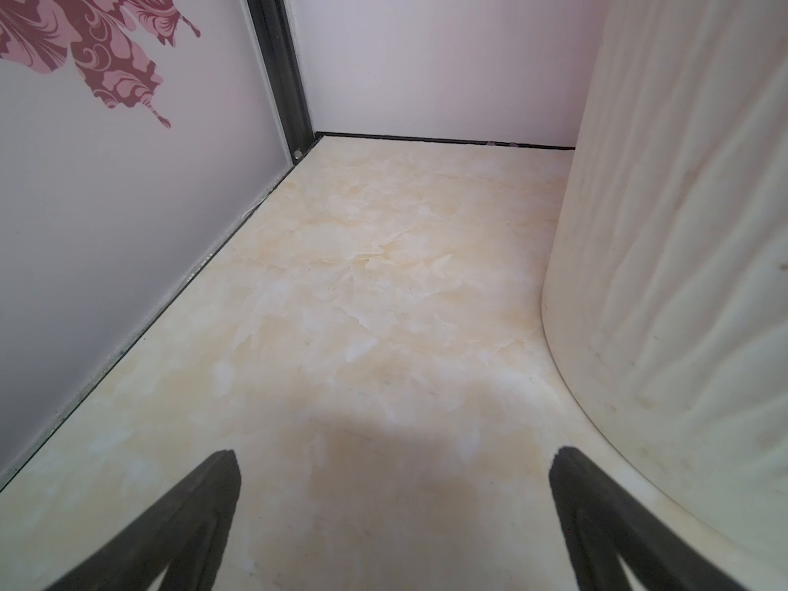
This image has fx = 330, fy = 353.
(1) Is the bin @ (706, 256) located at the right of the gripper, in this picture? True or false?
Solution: True.
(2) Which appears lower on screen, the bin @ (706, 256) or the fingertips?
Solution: The fingertips.
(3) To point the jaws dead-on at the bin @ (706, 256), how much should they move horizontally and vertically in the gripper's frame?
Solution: 3.6 inches to the right, 2.0 inches up.
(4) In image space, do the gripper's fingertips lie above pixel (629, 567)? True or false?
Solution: True.
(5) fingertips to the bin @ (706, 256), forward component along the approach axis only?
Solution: Approximately 1.0 inches.
